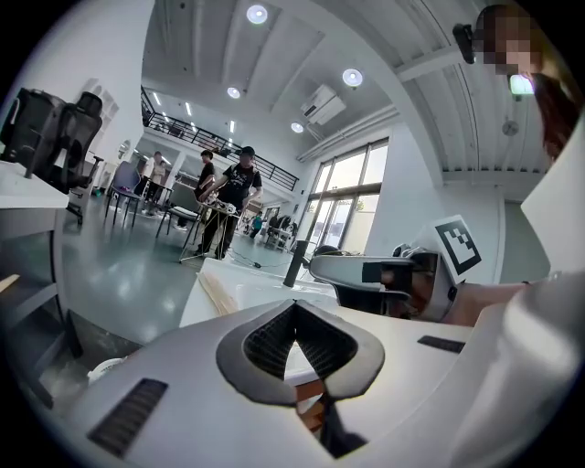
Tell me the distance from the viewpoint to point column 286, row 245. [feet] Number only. 18.6
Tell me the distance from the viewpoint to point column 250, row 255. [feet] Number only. 9.0
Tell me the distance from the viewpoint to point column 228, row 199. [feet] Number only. 5.2
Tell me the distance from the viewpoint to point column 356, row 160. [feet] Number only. 13.7
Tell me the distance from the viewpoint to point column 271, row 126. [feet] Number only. 18.5
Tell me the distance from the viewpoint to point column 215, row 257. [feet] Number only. 5.5
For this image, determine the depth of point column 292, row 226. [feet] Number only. 17.6
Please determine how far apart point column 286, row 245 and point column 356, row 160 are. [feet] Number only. 13.6
